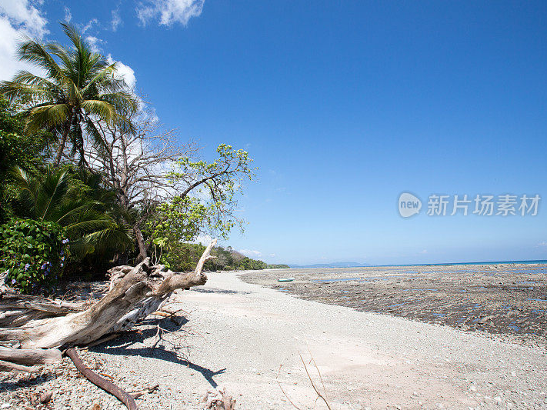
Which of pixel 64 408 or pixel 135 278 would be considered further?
pixel 135 278

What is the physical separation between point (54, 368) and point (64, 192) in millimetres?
5728

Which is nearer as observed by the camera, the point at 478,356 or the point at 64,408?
the point at 64,408

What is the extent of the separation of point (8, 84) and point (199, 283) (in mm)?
14575

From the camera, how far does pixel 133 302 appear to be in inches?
161

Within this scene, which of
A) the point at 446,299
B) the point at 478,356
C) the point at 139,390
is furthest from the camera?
the point at 446,299

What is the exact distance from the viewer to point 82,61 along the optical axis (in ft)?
43.8

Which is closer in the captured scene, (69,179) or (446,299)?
(69,179)

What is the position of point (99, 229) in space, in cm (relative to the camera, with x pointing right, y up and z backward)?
(-683, -97, -1114)

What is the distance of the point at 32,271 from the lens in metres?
5.00

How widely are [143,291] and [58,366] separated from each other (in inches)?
48.0

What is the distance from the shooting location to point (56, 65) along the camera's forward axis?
41.5ft

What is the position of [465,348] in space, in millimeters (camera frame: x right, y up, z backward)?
(4102, -3086, -6431)

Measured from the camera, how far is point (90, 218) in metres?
8.79

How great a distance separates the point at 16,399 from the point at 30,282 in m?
3.07

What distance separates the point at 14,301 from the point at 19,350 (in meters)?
0.94

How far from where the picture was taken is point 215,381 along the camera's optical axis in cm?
391

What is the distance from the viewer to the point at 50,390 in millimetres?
2901

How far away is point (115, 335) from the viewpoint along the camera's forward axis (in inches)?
181

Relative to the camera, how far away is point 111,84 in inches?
560

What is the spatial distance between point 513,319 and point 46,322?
1241 centimetres

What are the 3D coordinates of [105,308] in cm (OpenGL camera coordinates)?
(-232, -142, -391)

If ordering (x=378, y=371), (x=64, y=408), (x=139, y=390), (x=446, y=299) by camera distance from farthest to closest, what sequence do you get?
(x=446, y=299), (x=378, y=371), (x=139, y=390), (x=64, y=408)
